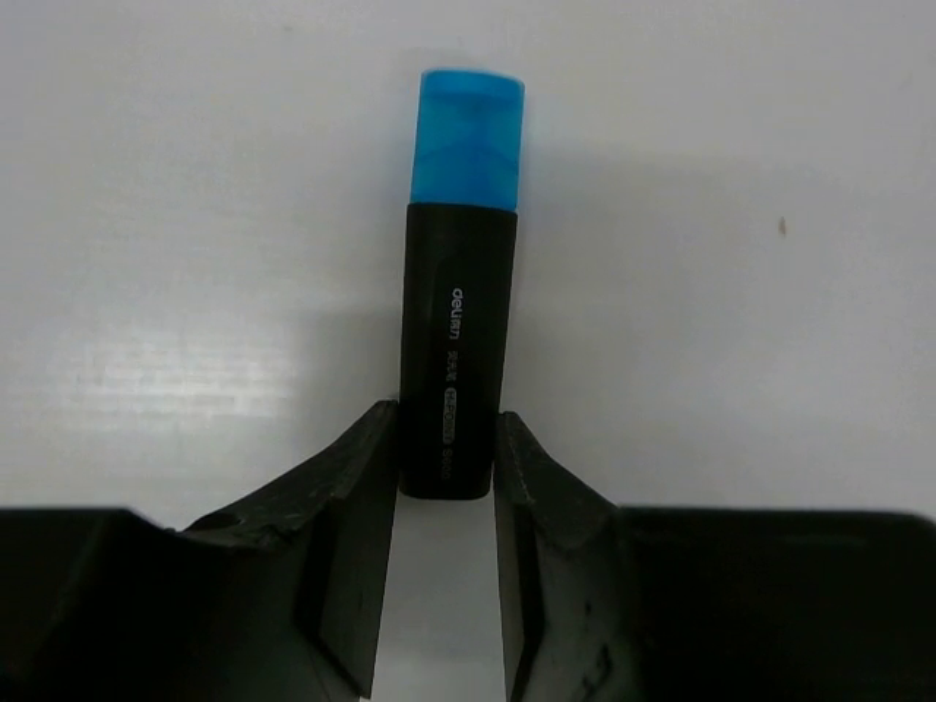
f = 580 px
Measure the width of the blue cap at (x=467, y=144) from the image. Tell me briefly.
About 2.5 centimetres across.
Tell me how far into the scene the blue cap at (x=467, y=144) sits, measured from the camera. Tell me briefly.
Roughly 13.4 centimetres.
